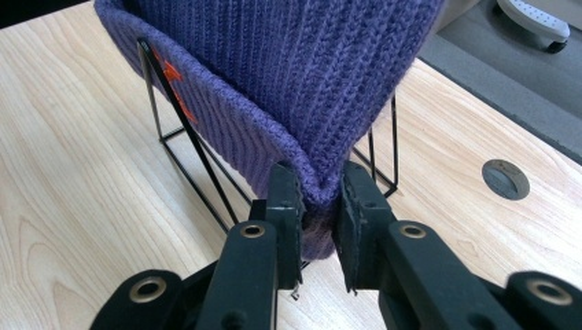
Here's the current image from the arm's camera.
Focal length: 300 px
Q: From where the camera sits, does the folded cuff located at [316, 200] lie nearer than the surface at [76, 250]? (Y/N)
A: Y
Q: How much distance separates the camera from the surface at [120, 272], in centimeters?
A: About 24.3 centimeters from the camera.
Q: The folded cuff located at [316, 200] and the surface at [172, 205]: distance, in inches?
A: approx 9.0 inches
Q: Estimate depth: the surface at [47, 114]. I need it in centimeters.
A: 32.0 centimeters, roughly.
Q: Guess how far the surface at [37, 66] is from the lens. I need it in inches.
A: That's 14.0 inches.
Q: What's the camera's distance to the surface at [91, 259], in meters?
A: Roughly 0.247 meters from the viewpoint.
